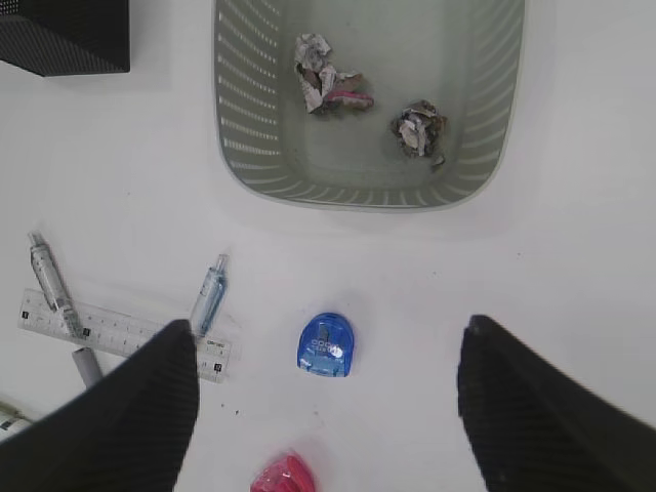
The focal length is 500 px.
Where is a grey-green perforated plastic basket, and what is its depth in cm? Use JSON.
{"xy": [443, 51], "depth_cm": 33.5}
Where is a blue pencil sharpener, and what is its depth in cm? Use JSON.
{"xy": [326, 342], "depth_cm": 33.2}
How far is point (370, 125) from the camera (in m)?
0.343
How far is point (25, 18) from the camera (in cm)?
27.0
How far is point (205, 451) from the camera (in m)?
0.365
